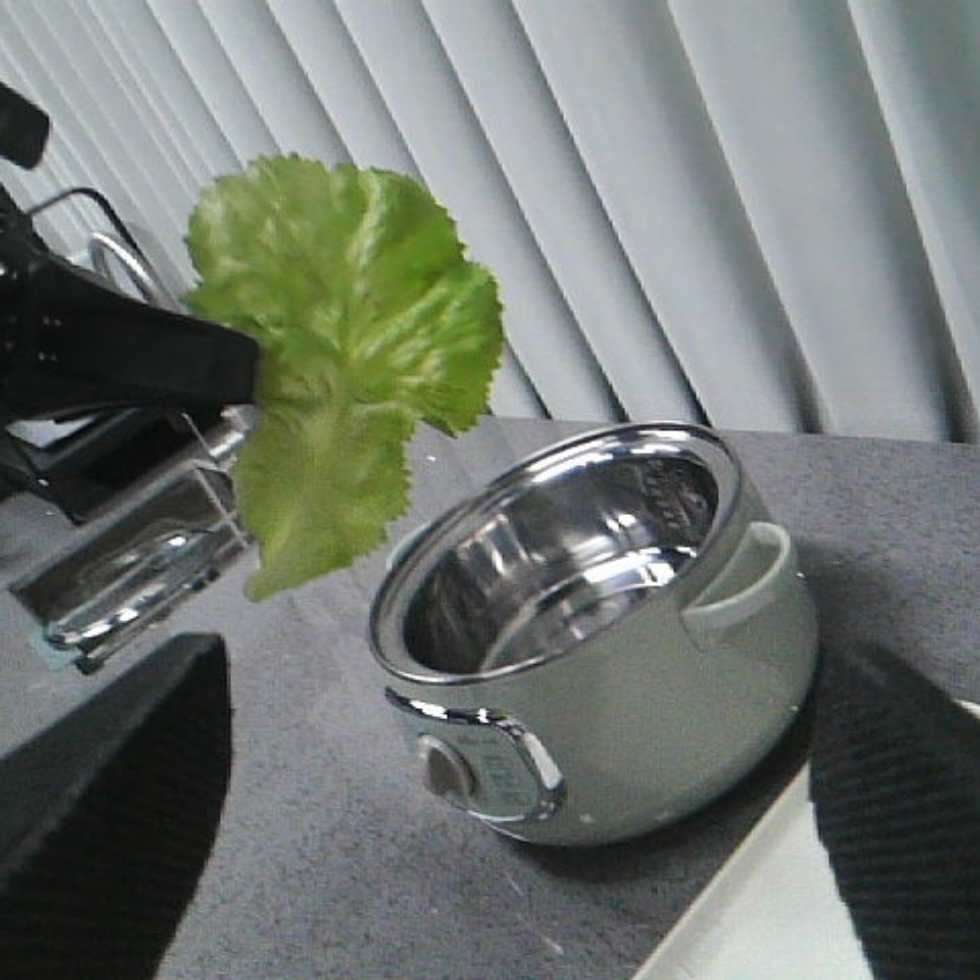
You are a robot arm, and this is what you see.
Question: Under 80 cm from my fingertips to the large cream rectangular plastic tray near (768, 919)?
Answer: Yes

